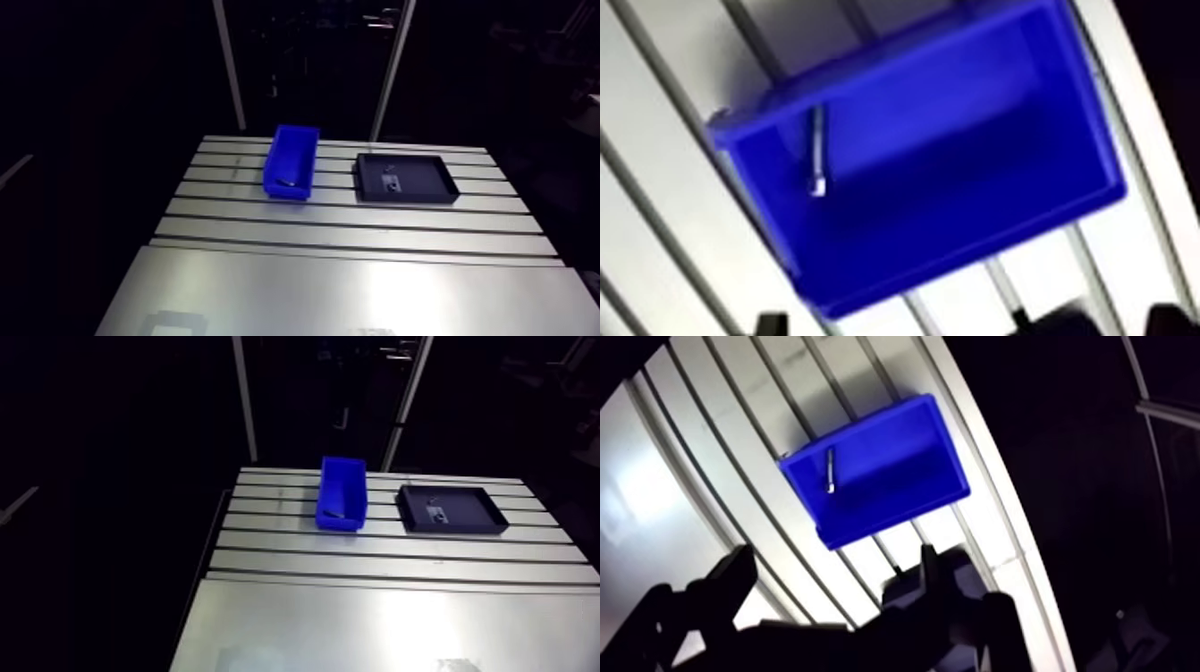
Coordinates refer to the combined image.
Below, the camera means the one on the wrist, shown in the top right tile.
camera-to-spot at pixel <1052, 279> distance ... 16.5in.
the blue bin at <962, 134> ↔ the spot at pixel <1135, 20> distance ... 41.4in.
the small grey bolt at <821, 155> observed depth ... 14.7in.
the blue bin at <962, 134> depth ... 15.1in.
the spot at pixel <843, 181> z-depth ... 15.2in.
